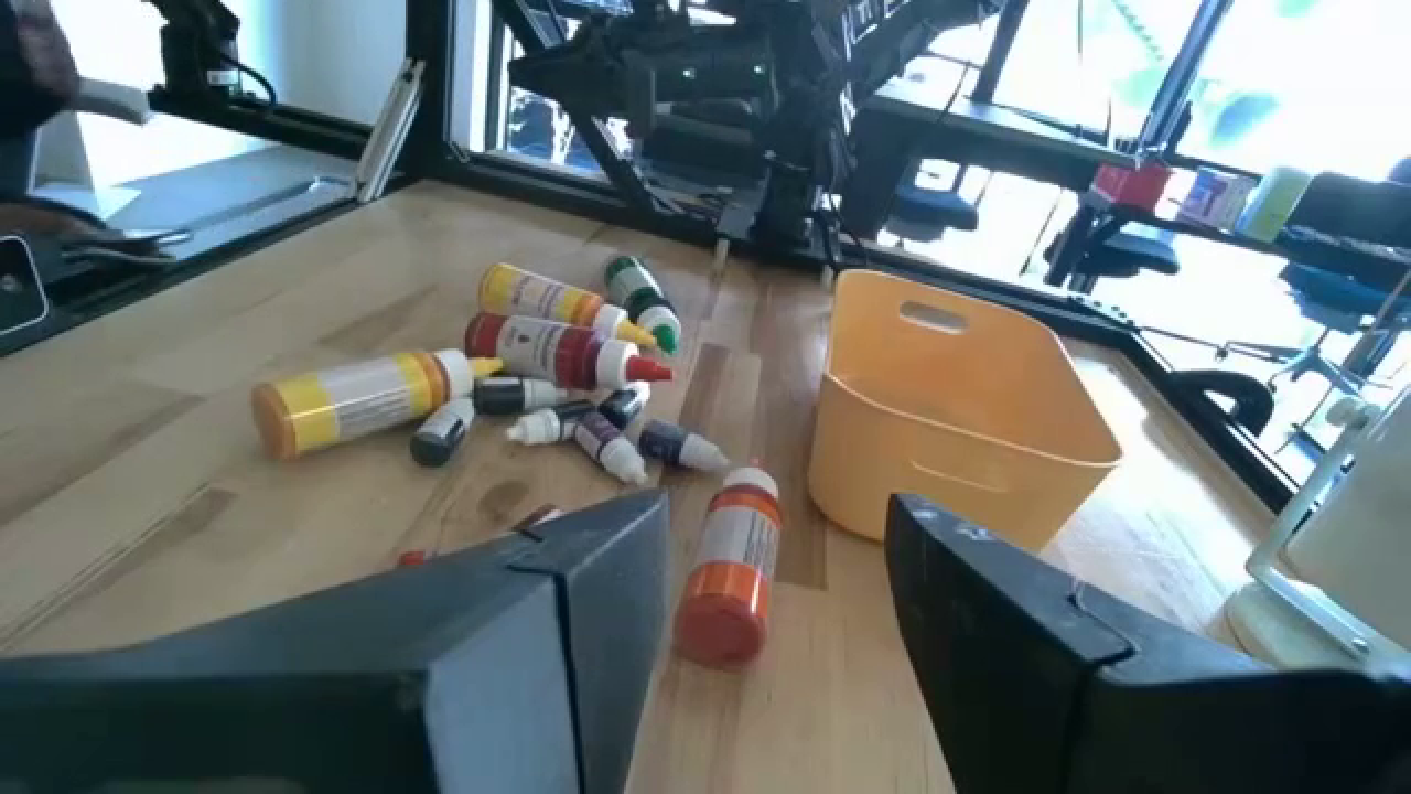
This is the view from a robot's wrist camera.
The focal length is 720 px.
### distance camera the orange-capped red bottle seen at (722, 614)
257 millimetres, roughly.

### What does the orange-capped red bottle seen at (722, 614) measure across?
My estimate is 30 millimetres.

